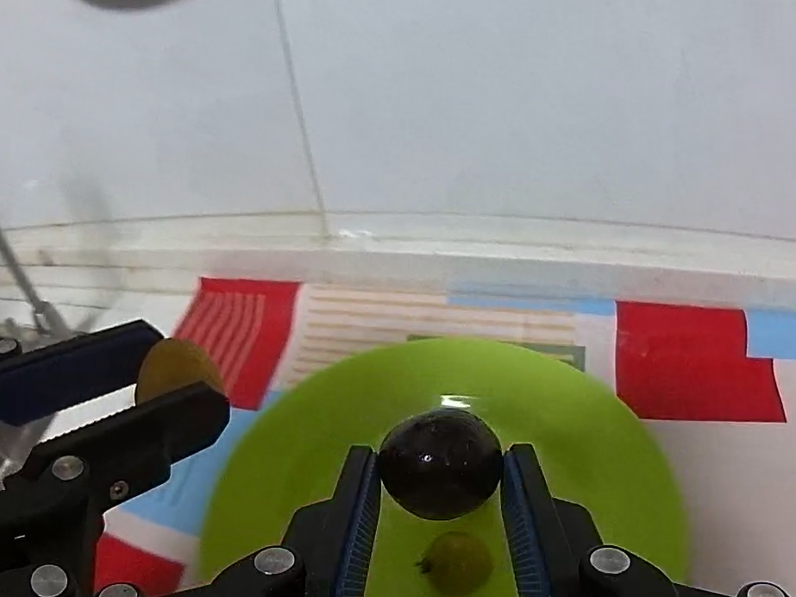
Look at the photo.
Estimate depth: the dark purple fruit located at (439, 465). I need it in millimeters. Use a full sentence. Measured from the camera, the dark purple fruit located at (439, 465) is 111 mm away.
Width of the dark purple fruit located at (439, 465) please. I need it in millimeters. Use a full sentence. The true width of the dark purple fruit located at (439, 465) is 27 mm.
